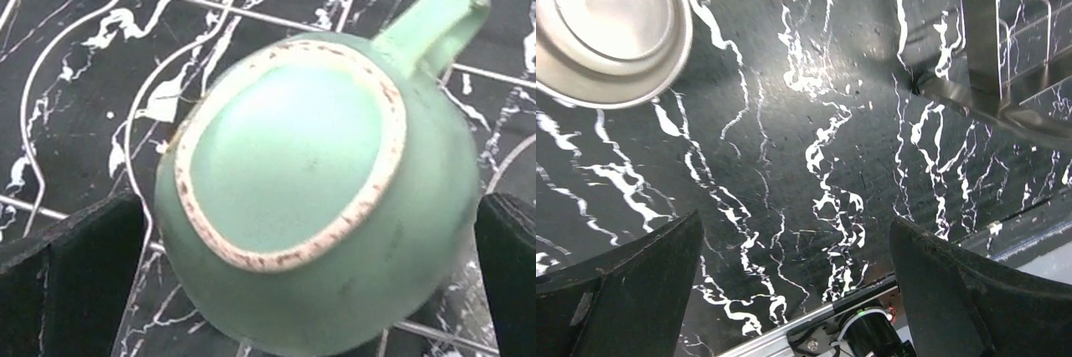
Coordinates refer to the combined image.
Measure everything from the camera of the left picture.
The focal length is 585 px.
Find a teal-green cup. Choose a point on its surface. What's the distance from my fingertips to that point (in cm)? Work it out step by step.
Where the fingertips would meet: pixel (309, 202), depth ≈ 14.9 cm
Teal-green cup: pixel (311, 199), depth ≈ 11.7 cm
Ahead = object depth − fingertip depth = 11.7 − 14.9 = -3.2 cm
Right of the fingertips ≈ 0.2 cm
Down from the fingertips ≈ -0.4 cm
Straight-line distance = √(ahead² + right² + down²) = √((-3.2)² + 0.2² + (-0.4)²) = 3.2 cm
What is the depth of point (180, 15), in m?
0.250
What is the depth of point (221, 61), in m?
0.243
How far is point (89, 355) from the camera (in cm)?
11.5
